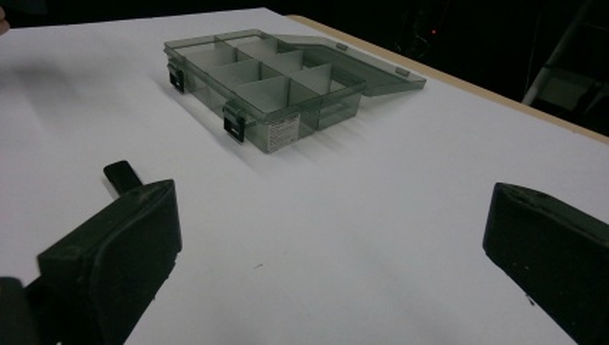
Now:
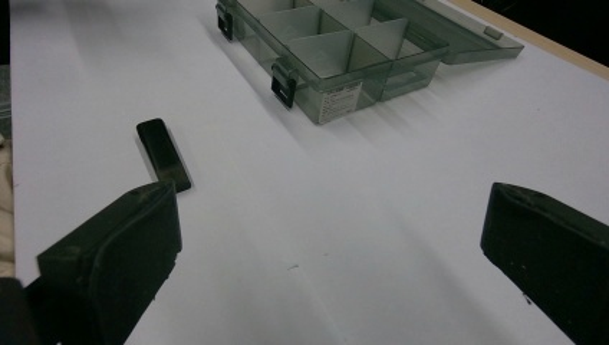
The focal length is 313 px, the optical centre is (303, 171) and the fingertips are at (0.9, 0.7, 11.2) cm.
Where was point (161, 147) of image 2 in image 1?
[129, 183]
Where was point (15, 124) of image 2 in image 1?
out of view
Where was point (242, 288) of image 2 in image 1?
[215, 288]
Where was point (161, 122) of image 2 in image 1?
[126, 163]
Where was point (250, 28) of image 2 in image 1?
[200, 80]
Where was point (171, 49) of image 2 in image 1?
[128, 104]
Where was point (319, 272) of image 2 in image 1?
[281, 268]
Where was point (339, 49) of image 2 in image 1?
[278, 91]
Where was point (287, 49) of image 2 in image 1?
[234, 93]
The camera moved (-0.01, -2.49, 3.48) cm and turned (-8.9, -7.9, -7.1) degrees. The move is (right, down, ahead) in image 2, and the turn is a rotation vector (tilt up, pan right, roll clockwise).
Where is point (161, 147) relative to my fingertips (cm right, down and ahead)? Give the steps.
Same point in image 1: (129, 183)
Lens distortion: small
Corrected for the turn = (129, 183) rotated by (8.9, 7.9, 7.1) degrees = (183, 117)
Shift in y = 117 - 147 = -30 px
Pixels from centre = 117 - 171 = -54 px
Depth = (focal length * move down - pixels from centre * move ahead) / shift = (313 * (-2.49) - (-54) * 3.48) / (-30) = (-779.37 - (-187.92)) / (-30) = -591.45 / (-30) = 19.7 cm
Right of the camera = (x - centre x) * depth / focal length = (161 - 303) * 19.7 / 313 = -8.9 cm
Down from the camera = (y - centre y) * depth / focal length = (147 - 171) * 19.7 / 313 = -1.5 cm
From the fingertips = (right, down, depth) - fingertips = (-8.9, -1.5, 19.7) - (0.9, 0.7, 11.2) = (-9.8, -2.2, 8.5) cm
Between the fingers? no
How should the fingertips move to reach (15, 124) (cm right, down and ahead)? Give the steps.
Same point in image 1: out of view, so can't triangulate
Estimated depth: about 21.4 cm
Right of the camera: about -19.9 cm
Down from the camera: about -3.3 cm
From the fingertips = (right, down, depth) - fingertips = (-19.9, -3.3, 21.4) - (0.9, 0.7, 11.2) = (-20.8, -4.0, 10.2) cm
Between the fingers? no
